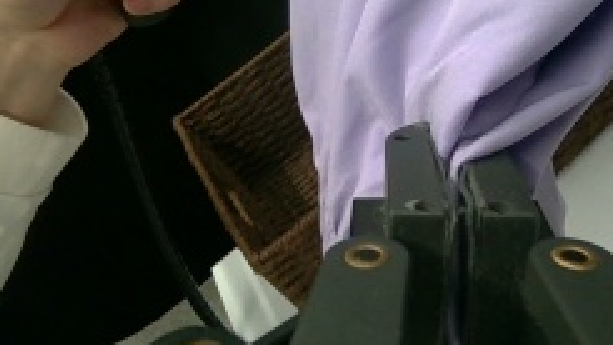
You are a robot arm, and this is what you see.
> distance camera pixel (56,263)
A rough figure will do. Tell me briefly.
About 1.30 meters.
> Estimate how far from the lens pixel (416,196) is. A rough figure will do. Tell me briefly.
That's 0.08 meters.
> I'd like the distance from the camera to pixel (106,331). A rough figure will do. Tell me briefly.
I'd estimate 1.43 meters.
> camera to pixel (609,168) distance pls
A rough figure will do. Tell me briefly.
It's roughly 0.37 meters from the lens.
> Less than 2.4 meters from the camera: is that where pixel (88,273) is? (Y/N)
Y.
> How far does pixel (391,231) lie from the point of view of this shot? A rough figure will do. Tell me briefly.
I'd say 0.08 meters.
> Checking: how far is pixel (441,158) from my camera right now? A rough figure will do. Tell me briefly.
The depth is 0.10 meters.
